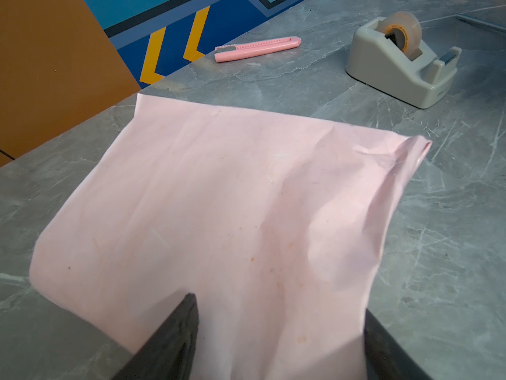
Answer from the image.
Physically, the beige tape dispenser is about 12 cm in length.
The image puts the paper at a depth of 12 cm.
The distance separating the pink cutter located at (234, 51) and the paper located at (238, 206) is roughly 32 cm.
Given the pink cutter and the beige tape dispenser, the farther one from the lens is the pink cutter.
